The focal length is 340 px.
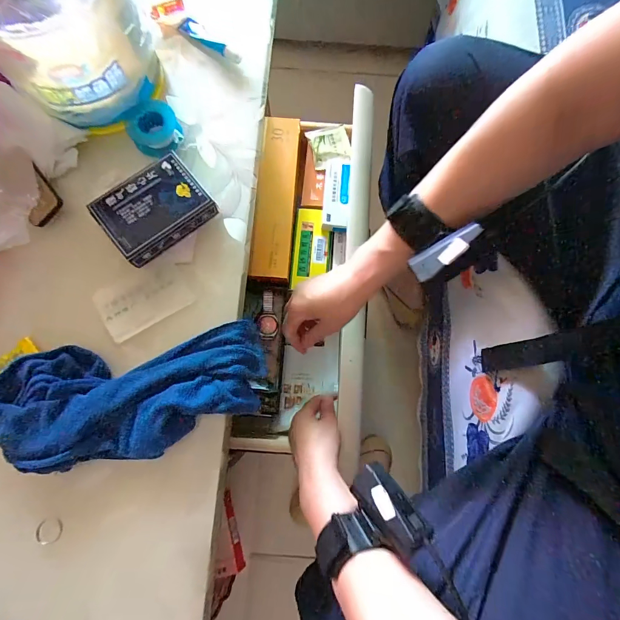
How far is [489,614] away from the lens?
0.257 meters

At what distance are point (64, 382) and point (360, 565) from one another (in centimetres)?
29.2

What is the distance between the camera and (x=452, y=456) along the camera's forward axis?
0.524 meters

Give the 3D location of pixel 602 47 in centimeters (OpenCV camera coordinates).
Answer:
(19.1, -17.2, 22.5)

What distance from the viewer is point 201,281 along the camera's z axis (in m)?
0.348

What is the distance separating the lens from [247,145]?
37.5cm

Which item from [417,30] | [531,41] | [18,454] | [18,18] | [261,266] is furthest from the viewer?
[417,30]

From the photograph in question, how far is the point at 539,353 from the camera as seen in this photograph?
0.382 m

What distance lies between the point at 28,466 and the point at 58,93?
335mm

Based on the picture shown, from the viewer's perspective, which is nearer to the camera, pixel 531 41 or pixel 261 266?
pixel 261 266

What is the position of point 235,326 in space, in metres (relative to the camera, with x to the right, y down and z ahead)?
(-0.073, 0.016, 0.338)

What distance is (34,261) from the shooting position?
0.352 m

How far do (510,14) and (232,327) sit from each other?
778 millimetres

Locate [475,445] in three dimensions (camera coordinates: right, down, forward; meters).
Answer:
(0.220, 0.179, 0.456)

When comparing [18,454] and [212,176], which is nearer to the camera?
[18,454]

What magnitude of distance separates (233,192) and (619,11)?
1.048ft

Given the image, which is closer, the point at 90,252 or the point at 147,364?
the point at 147,364

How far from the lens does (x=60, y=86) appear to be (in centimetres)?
30.8

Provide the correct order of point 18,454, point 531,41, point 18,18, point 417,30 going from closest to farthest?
point 18,454
point 18,18
point 531,41
point 417,30

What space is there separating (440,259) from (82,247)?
1.175 ft

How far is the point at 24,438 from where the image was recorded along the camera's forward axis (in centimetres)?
29.4

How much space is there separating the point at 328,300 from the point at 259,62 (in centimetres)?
42.8

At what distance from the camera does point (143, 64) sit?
1.136ft
